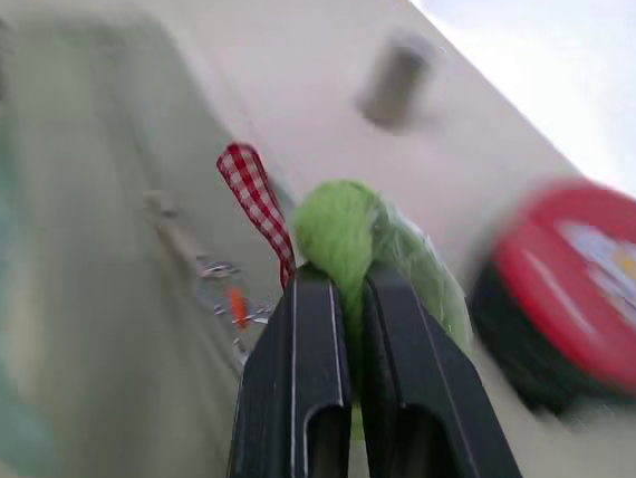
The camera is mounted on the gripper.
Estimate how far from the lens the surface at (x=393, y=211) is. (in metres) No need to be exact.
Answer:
0.10 m
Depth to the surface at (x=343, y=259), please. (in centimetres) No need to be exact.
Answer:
8 cm
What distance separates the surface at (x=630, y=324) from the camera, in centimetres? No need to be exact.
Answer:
30 cm
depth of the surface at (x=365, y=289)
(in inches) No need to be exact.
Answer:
3 in
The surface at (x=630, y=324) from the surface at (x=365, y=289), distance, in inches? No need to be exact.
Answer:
12 in
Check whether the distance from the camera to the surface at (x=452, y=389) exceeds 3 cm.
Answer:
Yes
